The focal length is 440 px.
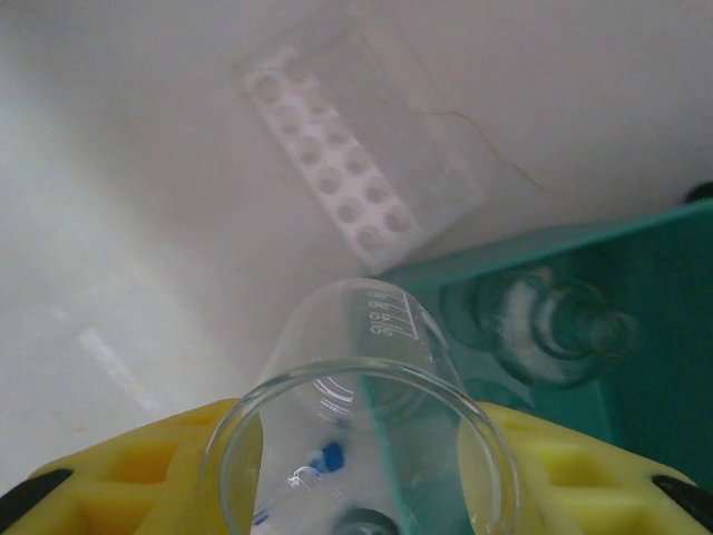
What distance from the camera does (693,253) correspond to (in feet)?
0.642

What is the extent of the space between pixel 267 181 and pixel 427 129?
0.102m

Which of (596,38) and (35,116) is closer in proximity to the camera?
(35,116)

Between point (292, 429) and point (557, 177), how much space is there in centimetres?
22.9

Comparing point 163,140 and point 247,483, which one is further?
point 163,140

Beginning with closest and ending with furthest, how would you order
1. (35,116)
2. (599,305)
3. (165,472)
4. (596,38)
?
(165,472)
(599,305)
(35,116)
(596,38)

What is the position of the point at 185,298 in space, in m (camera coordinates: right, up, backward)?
(-0.101, -0.018, -0.260)

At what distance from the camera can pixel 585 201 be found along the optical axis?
0.911 ft

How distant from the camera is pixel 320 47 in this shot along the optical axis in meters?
0.260

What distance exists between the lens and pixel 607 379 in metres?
0.273

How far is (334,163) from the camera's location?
0.264 m

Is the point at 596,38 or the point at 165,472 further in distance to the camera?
the point at 596,38

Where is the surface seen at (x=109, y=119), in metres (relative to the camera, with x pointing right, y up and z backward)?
(-0.142, 0.086, -0.252)

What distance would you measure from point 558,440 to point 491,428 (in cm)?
1.1

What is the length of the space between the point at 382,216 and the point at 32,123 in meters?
0.209

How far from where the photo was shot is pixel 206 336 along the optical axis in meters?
0.262

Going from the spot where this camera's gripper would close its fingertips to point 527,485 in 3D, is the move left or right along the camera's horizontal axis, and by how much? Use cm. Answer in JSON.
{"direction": "right", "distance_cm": 2.3}

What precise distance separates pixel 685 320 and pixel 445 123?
165 millimetres

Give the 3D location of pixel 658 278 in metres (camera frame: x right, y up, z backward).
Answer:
(0.153, -0.005, -0.218)

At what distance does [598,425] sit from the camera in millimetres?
282

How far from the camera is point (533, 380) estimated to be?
0.236m

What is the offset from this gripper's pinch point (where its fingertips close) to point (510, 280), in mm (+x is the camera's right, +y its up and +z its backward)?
(87, 26, -154)

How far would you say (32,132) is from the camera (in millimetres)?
249

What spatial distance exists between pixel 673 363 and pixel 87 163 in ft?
1.101

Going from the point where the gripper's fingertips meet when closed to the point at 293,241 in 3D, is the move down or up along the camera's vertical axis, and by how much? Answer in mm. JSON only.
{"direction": "up", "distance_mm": 49}

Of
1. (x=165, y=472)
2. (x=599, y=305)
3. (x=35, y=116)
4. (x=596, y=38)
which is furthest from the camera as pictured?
(x=596, y=38)

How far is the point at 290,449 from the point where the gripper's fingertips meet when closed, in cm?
19.7
